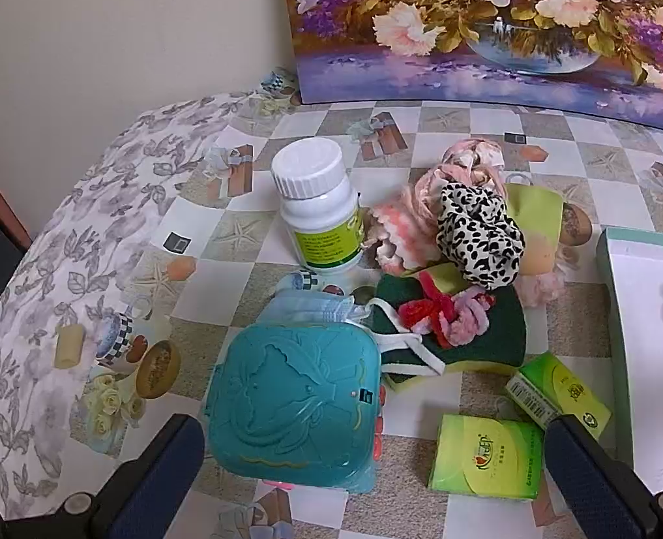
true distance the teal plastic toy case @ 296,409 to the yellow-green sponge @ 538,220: 24 centimetres
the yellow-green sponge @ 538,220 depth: 28 centimetres
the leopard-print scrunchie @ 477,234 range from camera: 22 centimetres
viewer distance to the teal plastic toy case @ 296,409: 17 centimetres
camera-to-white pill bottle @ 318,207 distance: 28 centimetres
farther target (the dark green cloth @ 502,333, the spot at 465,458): the dark green cloth @ 502,333
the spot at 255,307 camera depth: 33 centimetres
